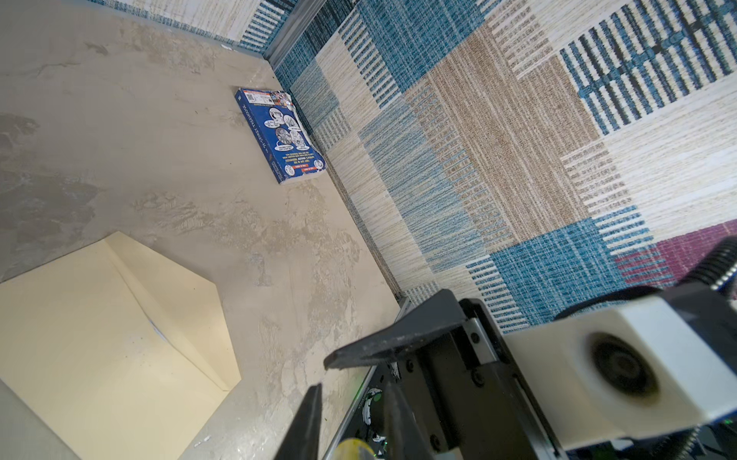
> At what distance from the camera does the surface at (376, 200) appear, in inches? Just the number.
27.3
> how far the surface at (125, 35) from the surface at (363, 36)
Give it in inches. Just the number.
17.6
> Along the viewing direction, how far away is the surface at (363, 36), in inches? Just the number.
23.5
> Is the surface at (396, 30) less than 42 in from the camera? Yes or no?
Yes.
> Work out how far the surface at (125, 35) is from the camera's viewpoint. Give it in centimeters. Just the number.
40.3
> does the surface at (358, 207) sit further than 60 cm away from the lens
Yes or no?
Yes.
